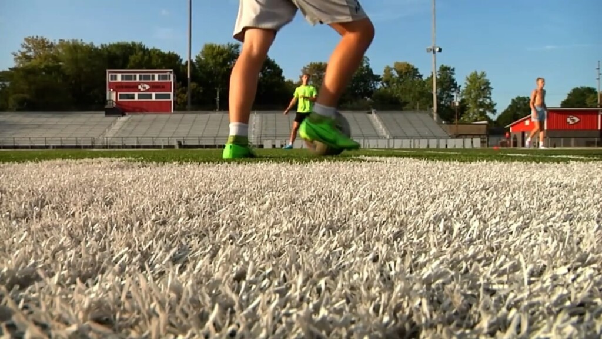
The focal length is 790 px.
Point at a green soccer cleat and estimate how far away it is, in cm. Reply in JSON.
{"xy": [325, 132], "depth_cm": 338.8}
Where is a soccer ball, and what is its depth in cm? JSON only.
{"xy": [324, 147], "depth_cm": 343.5}
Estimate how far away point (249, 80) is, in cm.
349.2
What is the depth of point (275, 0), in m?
3.41
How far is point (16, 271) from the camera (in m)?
2.11
